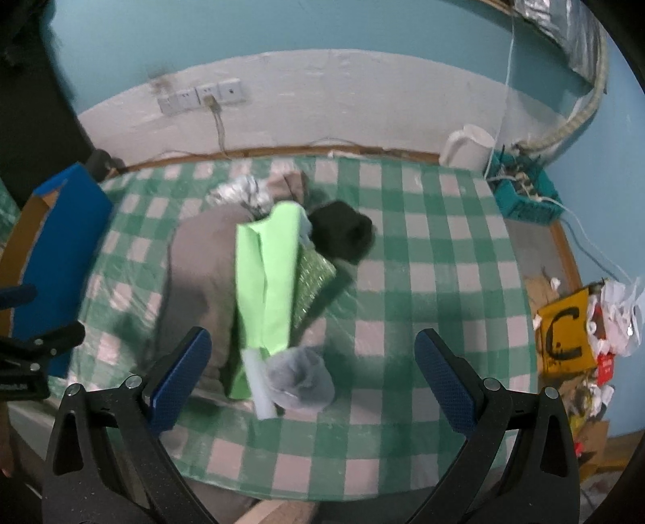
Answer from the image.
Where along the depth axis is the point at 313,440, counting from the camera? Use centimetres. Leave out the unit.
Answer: 17.7
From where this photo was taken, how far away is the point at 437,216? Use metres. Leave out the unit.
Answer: 0.290
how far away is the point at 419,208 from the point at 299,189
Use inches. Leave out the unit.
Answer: 6.2
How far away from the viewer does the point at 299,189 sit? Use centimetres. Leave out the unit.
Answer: 26.1
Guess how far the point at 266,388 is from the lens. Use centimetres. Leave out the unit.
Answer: 19.1
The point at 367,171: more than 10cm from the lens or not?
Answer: Yes
